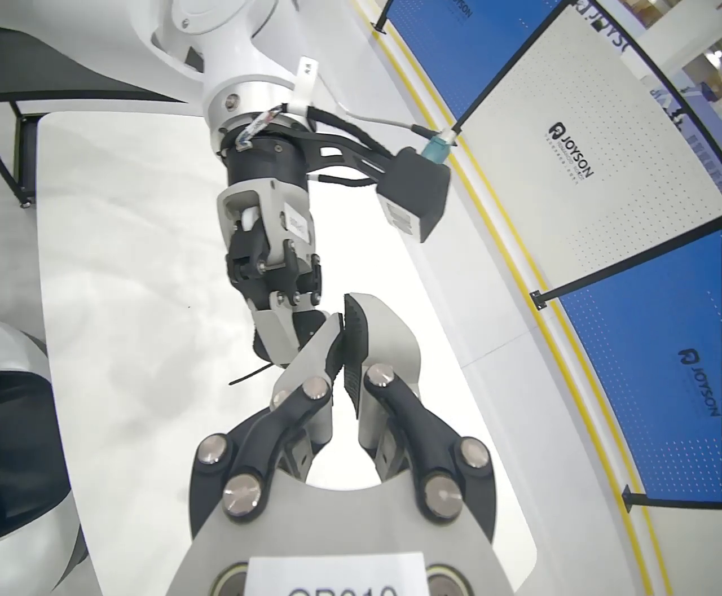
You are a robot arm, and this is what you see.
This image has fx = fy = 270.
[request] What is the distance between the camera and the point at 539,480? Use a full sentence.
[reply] The depth of the point at 539,480 is 1.27m.
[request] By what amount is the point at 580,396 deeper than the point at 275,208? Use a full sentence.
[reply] The depth of the point at 580,396 exceeds that of the point at 275,208 by 1.42m.
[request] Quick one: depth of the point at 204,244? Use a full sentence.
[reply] The depth at the point at 204,244 is 0.41m.
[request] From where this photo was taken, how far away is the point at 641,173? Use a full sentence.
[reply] From the lens, the point at 641,173 is about 1.19m away.
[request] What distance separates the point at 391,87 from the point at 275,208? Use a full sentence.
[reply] Taking depth into account, the point at 391,87 and the point at 275,208 are 2.23m apart.
